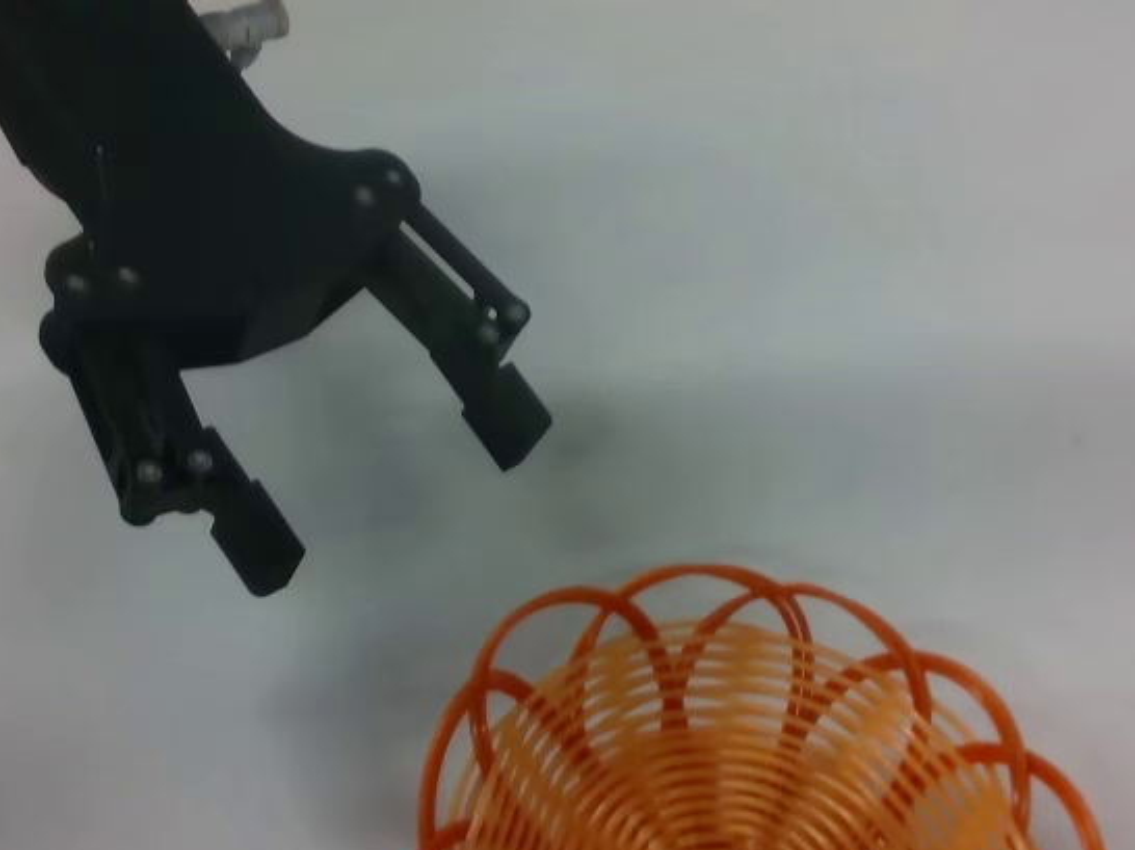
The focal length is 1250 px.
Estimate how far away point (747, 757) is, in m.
0.263
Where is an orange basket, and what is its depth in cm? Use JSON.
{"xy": [693, 757], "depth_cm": 26.3}
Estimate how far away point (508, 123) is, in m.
0.446
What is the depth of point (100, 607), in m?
0.324
